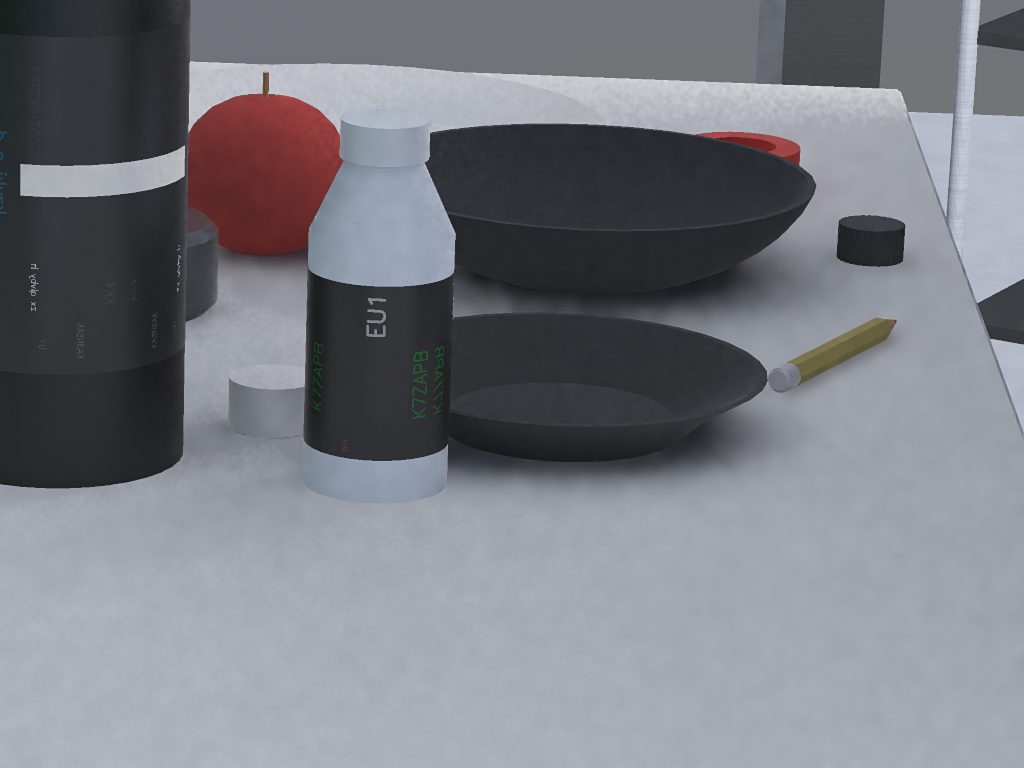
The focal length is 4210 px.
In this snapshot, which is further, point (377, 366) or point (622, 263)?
point (622, 263)

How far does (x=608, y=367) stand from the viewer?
1.553 m

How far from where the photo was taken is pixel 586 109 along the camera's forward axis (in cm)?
193.4

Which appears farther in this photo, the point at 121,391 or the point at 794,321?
the point at 794,321

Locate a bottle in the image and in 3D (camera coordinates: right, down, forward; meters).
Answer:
[379,319], at (-0.044, -0.021, 1.398)

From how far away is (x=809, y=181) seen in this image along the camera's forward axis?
1.718m

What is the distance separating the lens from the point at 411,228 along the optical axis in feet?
4.576

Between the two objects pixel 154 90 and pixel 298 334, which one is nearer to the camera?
pixel 154 90

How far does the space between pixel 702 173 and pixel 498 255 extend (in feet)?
0.537

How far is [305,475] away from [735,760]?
27.8 centimetres

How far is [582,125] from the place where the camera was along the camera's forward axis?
1.802 m

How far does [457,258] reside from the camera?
166.9 cm

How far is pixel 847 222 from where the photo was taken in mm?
1755

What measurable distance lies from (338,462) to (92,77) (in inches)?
6.05

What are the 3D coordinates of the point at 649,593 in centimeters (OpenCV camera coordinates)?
(4.4, 6.7, 133.7)

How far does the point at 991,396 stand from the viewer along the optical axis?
5.143 feet

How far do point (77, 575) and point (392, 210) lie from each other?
0.541 ft

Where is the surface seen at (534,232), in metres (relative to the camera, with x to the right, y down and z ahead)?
(0.009, -0.059, 1.630)

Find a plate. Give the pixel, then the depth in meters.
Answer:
(588, 384), 1.548 meters
